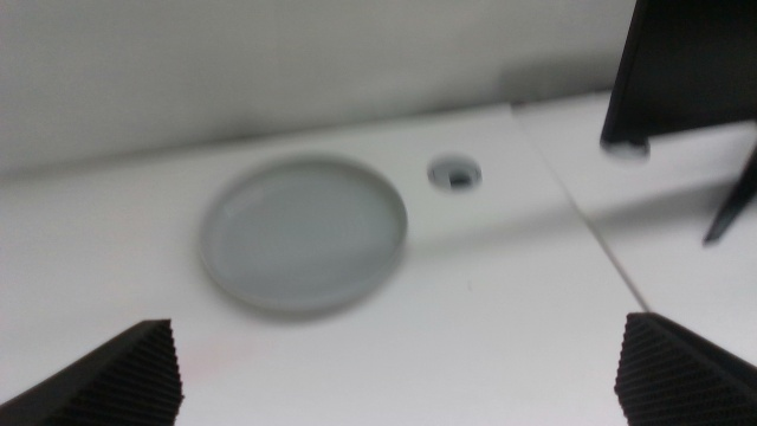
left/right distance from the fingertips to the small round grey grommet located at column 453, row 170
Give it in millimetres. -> 69 mm to the right
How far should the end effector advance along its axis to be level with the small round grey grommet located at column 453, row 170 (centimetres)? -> 43.5 cm
